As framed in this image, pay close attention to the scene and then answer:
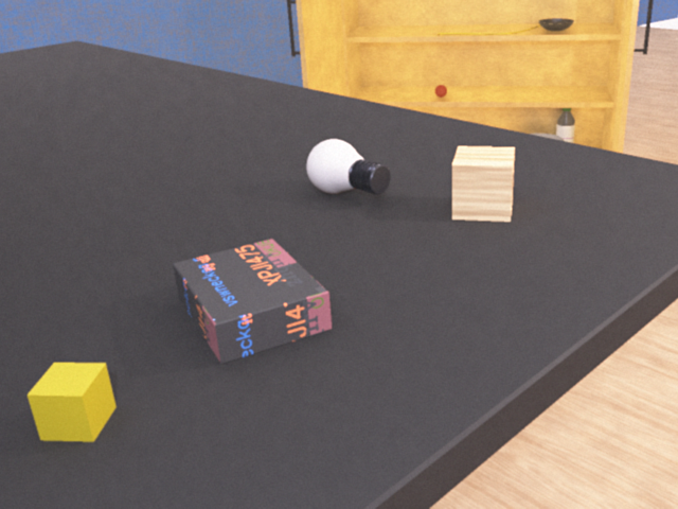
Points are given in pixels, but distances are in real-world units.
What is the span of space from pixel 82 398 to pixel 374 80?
250.3 cm

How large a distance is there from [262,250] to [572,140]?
7.659ft

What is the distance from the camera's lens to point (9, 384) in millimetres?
418

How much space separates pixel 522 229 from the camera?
0.559 meters

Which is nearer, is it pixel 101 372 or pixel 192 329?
pixel 101 372

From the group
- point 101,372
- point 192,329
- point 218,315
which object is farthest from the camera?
point 192,329

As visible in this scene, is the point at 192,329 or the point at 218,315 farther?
the point at 192,329

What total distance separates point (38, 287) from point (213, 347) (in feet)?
0.548

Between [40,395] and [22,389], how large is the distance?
0.202 ft

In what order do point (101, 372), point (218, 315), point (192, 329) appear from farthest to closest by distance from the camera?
point (192, 329) → point (218, 315) → point (101, 372)

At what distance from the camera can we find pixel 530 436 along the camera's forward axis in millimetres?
1298

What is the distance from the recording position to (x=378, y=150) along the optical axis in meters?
0.755

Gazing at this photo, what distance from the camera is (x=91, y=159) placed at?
0.781 metres

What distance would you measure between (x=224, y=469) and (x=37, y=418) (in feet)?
0.319

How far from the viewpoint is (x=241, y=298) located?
0.434m

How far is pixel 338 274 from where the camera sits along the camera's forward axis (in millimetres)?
512

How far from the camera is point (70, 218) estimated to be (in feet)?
2.082

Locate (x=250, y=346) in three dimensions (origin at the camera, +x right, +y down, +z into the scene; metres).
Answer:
(-0.050, 0.052, 0.425)

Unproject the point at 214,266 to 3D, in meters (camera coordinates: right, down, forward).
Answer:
(-0.078, 0.008, 0.474)

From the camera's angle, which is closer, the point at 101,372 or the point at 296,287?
the point at 101,372

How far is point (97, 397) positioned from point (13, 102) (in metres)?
0.786

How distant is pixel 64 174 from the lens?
742 millimetres

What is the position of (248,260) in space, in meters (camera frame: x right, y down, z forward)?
(-0.058, 0.004, 0.480)
